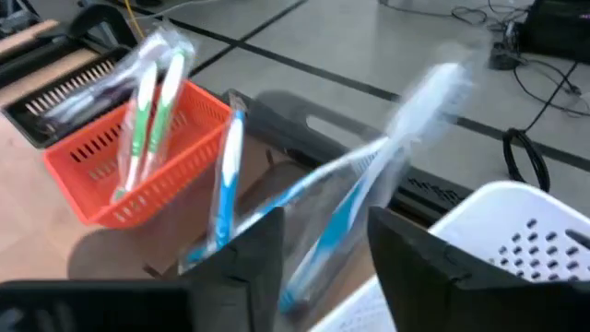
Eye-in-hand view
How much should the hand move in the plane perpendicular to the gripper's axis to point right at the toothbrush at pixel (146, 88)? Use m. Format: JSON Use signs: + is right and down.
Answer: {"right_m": -0.17, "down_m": -0.02}
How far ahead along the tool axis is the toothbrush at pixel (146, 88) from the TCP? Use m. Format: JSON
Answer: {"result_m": 0.22}
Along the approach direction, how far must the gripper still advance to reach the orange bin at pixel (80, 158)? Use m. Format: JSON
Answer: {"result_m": 0.18}
